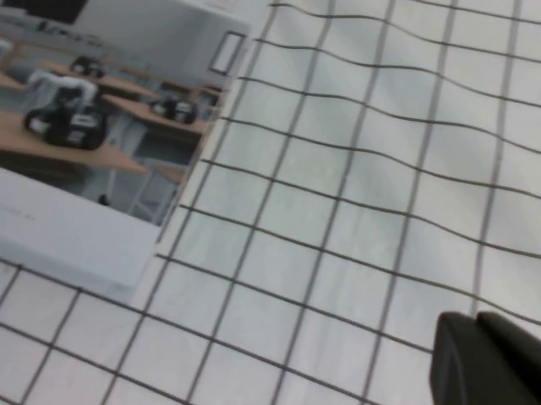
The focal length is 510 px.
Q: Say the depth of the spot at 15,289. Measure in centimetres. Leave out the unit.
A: 34.6
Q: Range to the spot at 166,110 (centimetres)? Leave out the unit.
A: 38.7
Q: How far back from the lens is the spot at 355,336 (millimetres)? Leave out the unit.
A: 324
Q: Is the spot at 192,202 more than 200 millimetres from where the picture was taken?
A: Yep.
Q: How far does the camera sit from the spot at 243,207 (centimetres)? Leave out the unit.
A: 35.9
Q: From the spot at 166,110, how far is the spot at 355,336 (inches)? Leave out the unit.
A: 8.4
